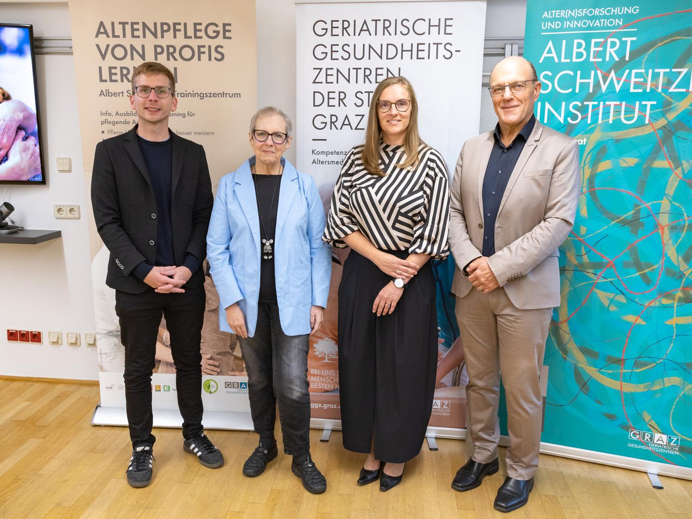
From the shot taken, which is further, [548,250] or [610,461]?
[610,461]

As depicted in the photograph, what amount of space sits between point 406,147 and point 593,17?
1.01 meters

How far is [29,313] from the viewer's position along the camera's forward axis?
3421 mm

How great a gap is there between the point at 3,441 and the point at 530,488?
2.59 m

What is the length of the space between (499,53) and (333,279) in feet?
4.75

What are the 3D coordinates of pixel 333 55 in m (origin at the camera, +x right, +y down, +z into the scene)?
(-0.06, -0.98, 2.63)

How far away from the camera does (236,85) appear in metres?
2.71

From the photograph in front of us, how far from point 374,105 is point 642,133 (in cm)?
118

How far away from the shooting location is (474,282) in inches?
88.5

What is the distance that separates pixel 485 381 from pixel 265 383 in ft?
3.20

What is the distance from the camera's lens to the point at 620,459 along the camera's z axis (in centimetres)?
264

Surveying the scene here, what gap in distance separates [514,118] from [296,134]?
1.09m

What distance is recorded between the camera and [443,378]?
9.43 feet

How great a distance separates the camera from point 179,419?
9.80 feet

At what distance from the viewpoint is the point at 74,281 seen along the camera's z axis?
11.0 feet

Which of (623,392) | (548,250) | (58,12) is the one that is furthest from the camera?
(58,12)

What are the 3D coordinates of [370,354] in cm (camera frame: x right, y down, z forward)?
(10, 41, 236)

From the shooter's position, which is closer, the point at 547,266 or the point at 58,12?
the point at 547,266

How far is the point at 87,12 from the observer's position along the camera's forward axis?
266 centimetres

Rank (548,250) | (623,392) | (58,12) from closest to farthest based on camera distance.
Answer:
(548,250), (623,392), (58,12)

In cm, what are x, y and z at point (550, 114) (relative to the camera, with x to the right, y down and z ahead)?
(92, -65, 249)

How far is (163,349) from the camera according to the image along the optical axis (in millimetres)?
2983

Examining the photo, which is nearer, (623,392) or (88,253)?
(623,392)
